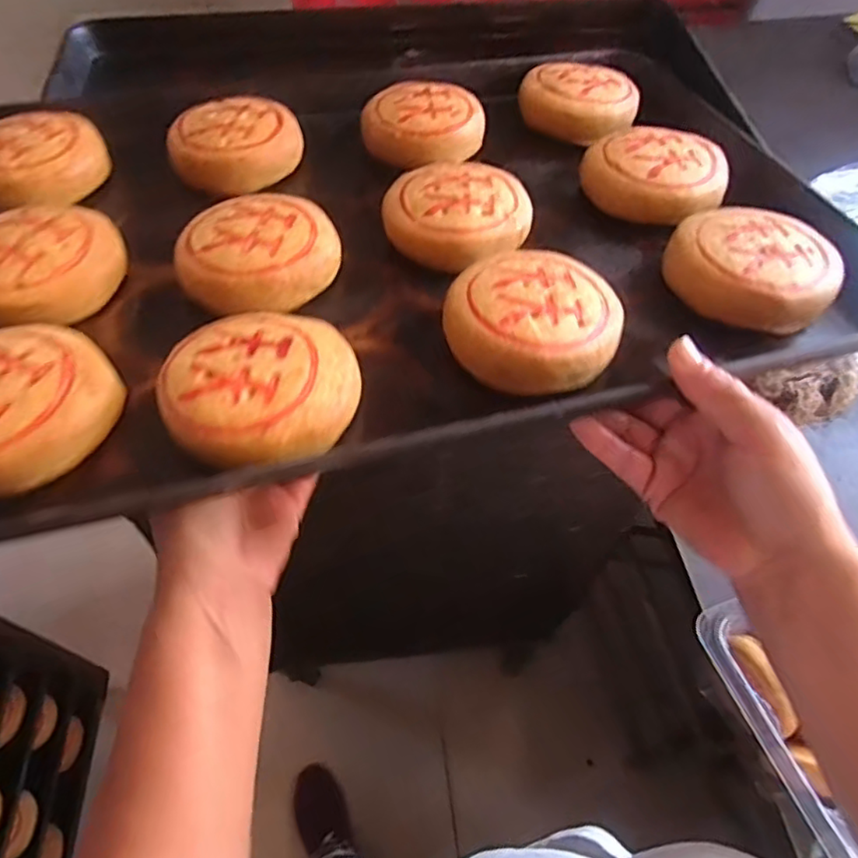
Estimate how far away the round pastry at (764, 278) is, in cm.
39.5
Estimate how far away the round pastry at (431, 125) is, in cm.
49.6
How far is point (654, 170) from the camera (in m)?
0.45
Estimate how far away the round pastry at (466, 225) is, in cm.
42.5
